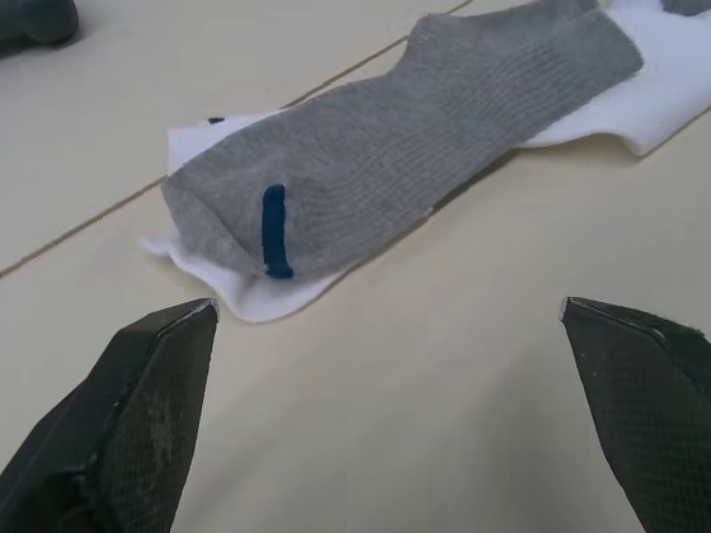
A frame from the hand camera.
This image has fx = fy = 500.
Prompt: Camera distance of the spot at pixel (316, 361)?
Response: Around 15.7 cm

Prompt: Camera distance of the spot at pixel (170, 499)?
Response: Around 7.3 cm

Prompt: Camera distance of the spot at pixel (550, 192)?
Response: Around 18.6 cm

Prompt: Camera distance of the spot at pixel (678, 496)?
Response: Around 6.8 cm

Prompt: Camera distance of the white sock seen at (245, 295)?
Response: Around 16.6 cm

Prompt: Camera distance of the spot at pixel (537, 4)?
Response: Around 23.3 cm

Prompt: Range to the spot at pixel (505, 155)?
Response: Around 20.1 cm

Prompt: Tell me how far into the scene the spot at pixel (423, 211) sits, measured from the camera.
Response: Around 18.0 cm

